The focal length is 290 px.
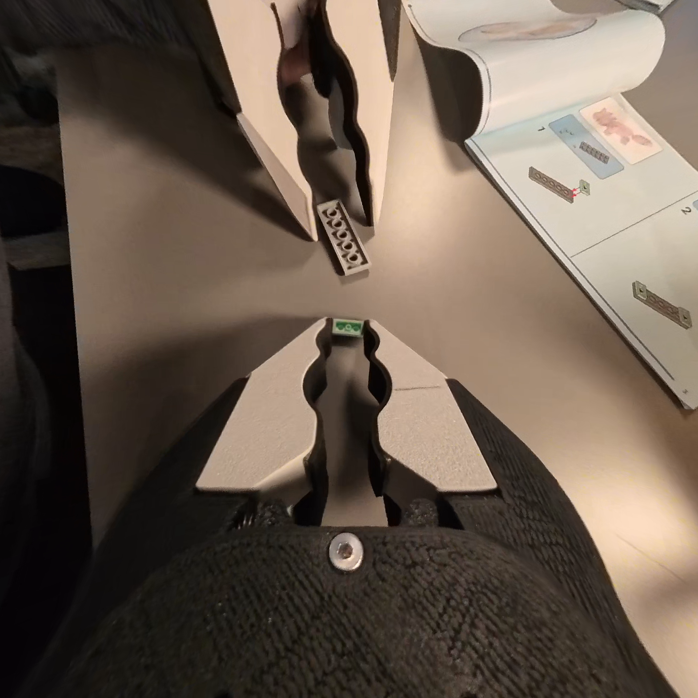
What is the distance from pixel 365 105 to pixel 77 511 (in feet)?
1.079

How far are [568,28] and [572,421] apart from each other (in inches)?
9.63

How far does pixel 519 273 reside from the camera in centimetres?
16.9

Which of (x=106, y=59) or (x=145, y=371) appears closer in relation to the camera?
(x=145, y=371)

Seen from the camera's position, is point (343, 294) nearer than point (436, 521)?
No

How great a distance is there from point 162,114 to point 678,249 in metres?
0.336

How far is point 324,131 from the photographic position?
0.196 m

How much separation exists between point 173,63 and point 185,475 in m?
0.288

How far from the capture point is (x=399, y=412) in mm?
83

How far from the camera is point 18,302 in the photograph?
24.4cm

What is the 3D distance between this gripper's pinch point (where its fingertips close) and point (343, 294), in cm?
1.9

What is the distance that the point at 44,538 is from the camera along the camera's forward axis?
207mm

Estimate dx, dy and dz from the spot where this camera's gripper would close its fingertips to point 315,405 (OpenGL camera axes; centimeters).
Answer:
(-1.6, -4.1, 1.0)

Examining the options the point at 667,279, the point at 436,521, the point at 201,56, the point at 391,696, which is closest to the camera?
the point at 391,696

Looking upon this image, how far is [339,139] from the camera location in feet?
0.595

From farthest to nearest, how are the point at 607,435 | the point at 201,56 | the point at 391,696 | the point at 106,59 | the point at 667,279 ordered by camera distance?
the point at 106,59, the point at 667,279, the point at 607,435, the point at 201,56, the point at 391,696

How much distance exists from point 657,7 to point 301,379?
425 millimetres

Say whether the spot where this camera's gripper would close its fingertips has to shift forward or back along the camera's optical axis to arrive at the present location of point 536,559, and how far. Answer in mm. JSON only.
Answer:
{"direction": "back", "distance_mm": 101}

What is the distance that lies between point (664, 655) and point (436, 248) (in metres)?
0.205

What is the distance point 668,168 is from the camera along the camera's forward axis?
194mm

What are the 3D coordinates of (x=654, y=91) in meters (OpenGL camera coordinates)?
(0.225, 0.190, -0.216)

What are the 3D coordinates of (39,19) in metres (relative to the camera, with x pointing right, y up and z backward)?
(-0.207, 0.220, -0.196)

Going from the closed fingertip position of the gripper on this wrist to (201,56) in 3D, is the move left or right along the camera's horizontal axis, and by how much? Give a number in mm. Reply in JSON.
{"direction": "left", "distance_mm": 59}

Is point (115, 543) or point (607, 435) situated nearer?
point (115, 543)

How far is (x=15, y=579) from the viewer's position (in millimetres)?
197

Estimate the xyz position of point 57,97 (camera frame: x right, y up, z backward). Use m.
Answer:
(-0.196, 0.169, -0.197)

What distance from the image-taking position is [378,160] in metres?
0.153
